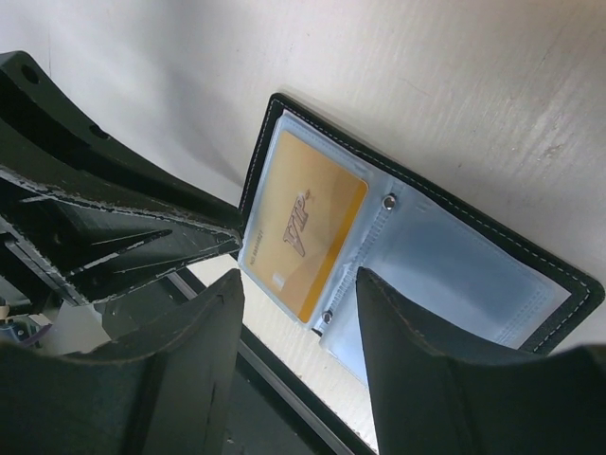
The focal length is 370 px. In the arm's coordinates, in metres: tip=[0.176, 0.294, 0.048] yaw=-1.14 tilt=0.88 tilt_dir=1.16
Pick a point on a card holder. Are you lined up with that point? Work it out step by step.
Card holder: at (455, 261)
Where the gripper would land if lowered vertically: (338, 258)
Error right in the image ~ 0.051 m
Error up in the image ~ 0.011 m
Image right, in the arm's axes = (cos(yaw), sin(yaw)) = (cos(-1.14), sin(-1.14)) = (0.418, -0.909)
Image up, in the arm's axes = (-sin(yaw), cos(yaw)) = (0.909, 0.418)
Move = error right * image right + error up * image up = 0.051 * (0.418, -0.909) + 0.011 * (0.909, 0.418) = (0.031, -0.042) m
Goal = tip + move = (0.176, 0.294) + (0.031, -0.042) = (0.207, 0.252) m
Length of the move = sqrt(0.031**2 + (-0.042)**2) = 0.052 m
Lined up (within 0.02 m)? 0.052 >= 0.02, so no
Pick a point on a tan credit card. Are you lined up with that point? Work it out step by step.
Tan credit card: at (312, 198)
Where the gripper would land if lowered vertically: (338, 258)
Error right in the image ~ -0.014 m
Error up in the image ~ 0.026 m
Image right, in the arm's axes = (cos(yaw), sin(yaw)) = (cos(-1.14), sin(-1.14)) = (0.418, -0.909)
Image up, in the arm's axes = (-sin(yaw), cos(yaw)) = (0.909, 0.418)
Move = error right * image right + error up * image up = -0.014 * (0.418, -0.909) + 0.026 * (0.909, 0.418) = (0.018, 0.024) m
Goal = tip + move = (0.176, 0.294) + (0.018, 0.024) = (0.194, 0.318) m
Length of the move = sqrt(0.018**2 + 0.024**2) = 0.030 m
Lined up (within 0.02 m)? 0.030 >= 0.02, so no
